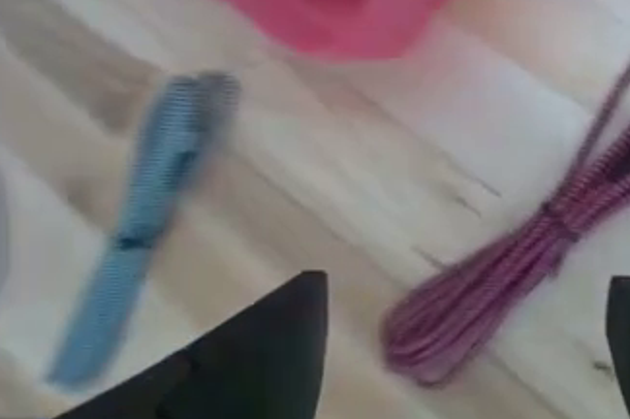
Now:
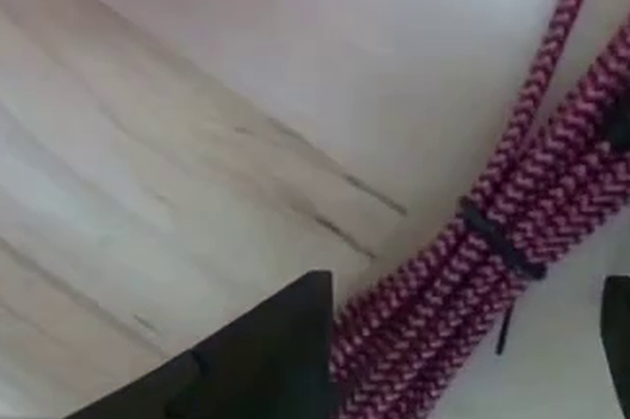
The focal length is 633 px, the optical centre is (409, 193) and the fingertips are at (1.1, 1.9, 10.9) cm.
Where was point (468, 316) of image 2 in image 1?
[538, 255]
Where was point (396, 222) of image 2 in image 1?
[494, 199]
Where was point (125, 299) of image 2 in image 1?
[363, 241]
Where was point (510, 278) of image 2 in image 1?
[561, 240]
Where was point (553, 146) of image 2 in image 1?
[585, 180]
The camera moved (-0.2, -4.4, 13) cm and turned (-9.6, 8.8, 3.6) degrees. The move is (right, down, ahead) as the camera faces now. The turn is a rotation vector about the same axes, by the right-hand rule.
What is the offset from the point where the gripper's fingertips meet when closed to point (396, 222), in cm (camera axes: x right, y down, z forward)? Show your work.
Same point in image 1: (494, 199)
Lens distortion: small
Without the rotation = (494, 199) rotated by (9.6, -8.8, -3.6) degrees = (393, 90)
Disparity in y = 90 − 222 = -132 px
Pixels from centre = 90 − 193 = -103 px
Depth = (focal length × move down − pixels from centre × move ahead) / disparity = (633 × (-4.4) − (-103) × 13) / (-132) = (-2785.2 − (-1339)) / (-132) = -1446.2 / (-132) = 11.0 cm
Right of the camera = (x − centre x) × depth / focal length = (396 − 409) × 11.0 / 633 = -0.2 cm
Down from the camera = (y − centre y) × depth / focal length = (222 − 193) × 11.0 / 633 = 0.5 cm
Offset = (right, down, depth) − fingertips = (-0.2, 0.5, 11.0) − (1.1, 1.9, 10.9) = (-1.3, -1.4, 0.1) cm
Between the fingers? maybe
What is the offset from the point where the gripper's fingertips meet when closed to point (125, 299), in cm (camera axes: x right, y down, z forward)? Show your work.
Same point in image 1: (363, 241)
Lens distortion: small
Without the rotation = (363, 241) rotated by (9.6, -8.8, -3.6) degrees = (263, 140)
Disparity in y = 140 − 299 = -159 px
Pixels from centre = 140 − 193 = -53 px
Depth = (focal length × move down − pixels from centre × move ahead) / disparity = (633 × (-4.4) − (-53) × 13) / (-159) = (-2785.2 − (-689)) / (-159) = -2096.2 / (-159) = 13.2 cm
Right of the camera = (x − centre x) × depth / focal length = (125 − 409) × 13.2 / 633 = -5.9 cm
Down from the camera = (y − centre y) × depth / focal length = (299 − 193) × 13.2 / 633 = 2.2 cm
Offset = (right, down, depth) − fingertips = (-5.9, 2.2, 13.2) − (1.1, 1.9, 10.9) = (-7.0, 0.3, 2.3) cm
Between the fingers? no
